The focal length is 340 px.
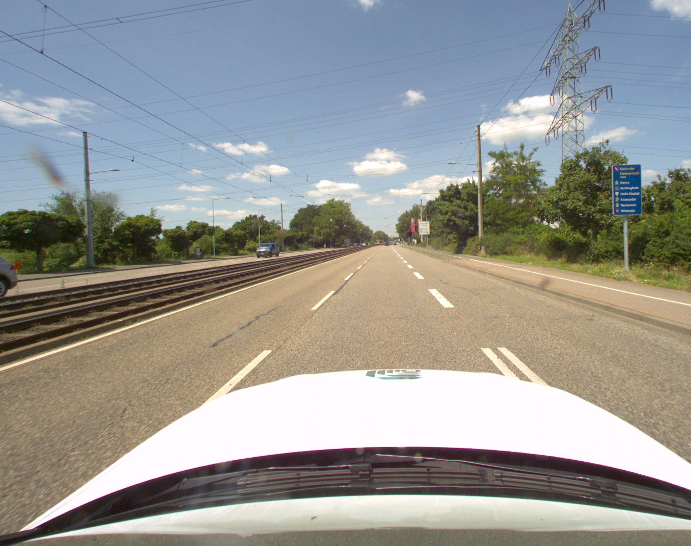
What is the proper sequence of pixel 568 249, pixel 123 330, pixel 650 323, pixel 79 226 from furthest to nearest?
pixel 79 226
pixel 568 249
pixel 123 330
pixel 650 323

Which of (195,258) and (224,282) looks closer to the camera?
(224,282)

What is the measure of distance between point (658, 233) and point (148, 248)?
43084 mm

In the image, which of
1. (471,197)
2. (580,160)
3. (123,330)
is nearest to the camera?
(123,330)

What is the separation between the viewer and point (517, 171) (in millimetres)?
25614

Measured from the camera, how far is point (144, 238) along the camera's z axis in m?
37.9

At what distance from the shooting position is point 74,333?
21.2 ft

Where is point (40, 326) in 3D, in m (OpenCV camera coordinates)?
(-6.45, 1.08, 8.37)

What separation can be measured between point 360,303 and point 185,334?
12.7 feet

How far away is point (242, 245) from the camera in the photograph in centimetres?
7750

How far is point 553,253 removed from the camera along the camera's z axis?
18.1 m

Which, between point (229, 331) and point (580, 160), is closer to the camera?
point (229, 331)

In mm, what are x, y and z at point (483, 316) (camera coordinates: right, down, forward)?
(2832, 867, 6623)

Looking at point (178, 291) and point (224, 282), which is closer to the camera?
point (178, 291)

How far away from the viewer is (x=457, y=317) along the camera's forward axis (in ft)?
21.9

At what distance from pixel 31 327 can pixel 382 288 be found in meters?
8.42

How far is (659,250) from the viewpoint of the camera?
1080 centimetres

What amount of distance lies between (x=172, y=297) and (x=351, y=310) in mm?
7269

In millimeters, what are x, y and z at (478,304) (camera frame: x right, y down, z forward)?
(3184, 747, 7738)

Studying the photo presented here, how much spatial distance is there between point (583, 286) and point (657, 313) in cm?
394

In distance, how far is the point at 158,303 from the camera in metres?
11.0

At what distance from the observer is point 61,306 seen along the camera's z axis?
1081 cm

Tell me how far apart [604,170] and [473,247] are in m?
14.8
